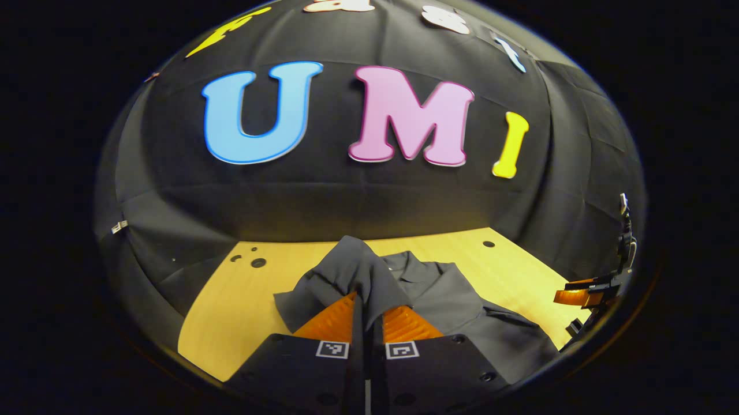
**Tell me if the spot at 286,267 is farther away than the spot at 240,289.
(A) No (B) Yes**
B

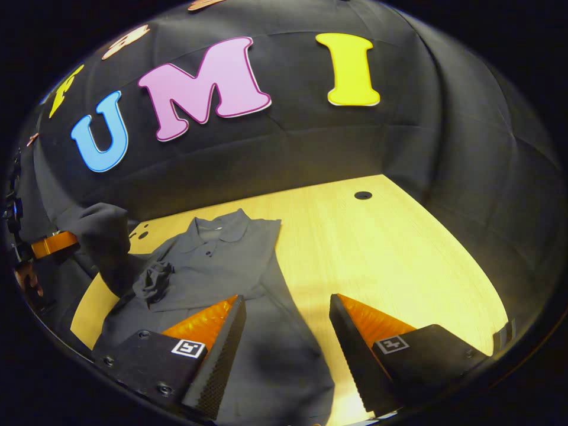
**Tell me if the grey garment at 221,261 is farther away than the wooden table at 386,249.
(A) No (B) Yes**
B

